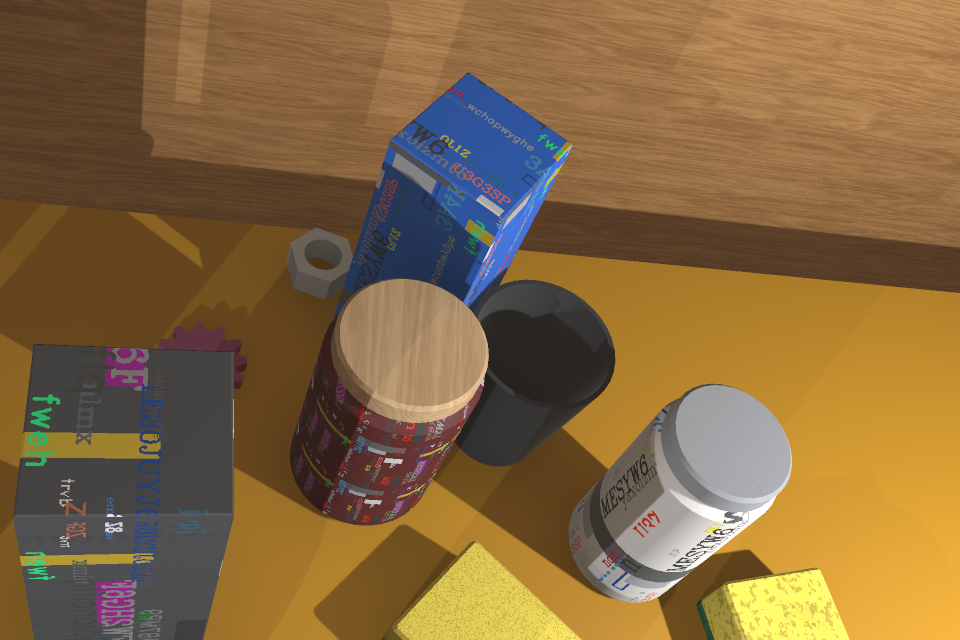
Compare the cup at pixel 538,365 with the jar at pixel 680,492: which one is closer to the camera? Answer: the jar
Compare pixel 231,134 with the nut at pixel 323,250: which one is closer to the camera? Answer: the nut at pixel 323,250
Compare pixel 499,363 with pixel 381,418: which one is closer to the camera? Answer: pixel 381,418
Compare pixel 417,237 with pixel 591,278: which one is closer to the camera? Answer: pixel 417,237
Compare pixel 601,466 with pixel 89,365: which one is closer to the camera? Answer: pixel 89,365
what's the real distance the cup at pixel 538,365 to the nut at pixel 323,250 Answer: around 16.4 cm
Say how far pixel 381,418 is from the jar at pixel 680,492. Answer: around 15.5 cm
